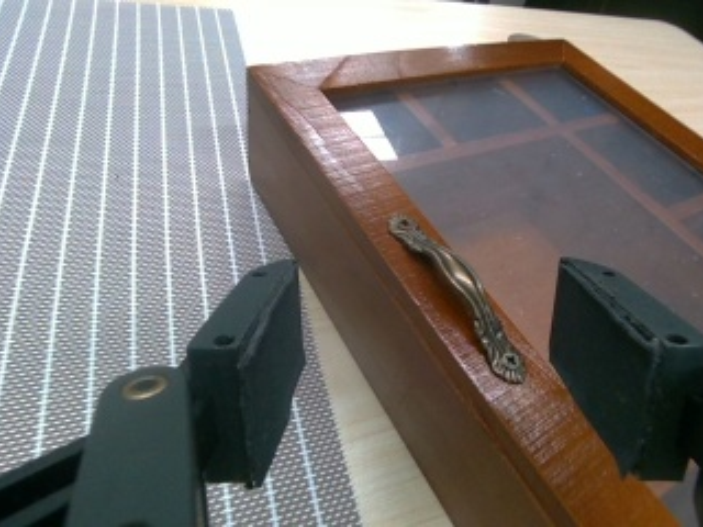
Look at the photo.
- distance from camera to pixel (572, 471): 10.6cm
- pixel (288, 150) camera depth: 18.2cm
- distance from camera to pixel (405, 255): 14.1cm
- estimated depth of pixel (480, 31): 41.2cm
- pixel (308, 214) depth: 18.1cm
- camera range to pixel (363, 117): 19.7cm
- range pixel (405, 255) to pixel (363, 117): 8.1cm
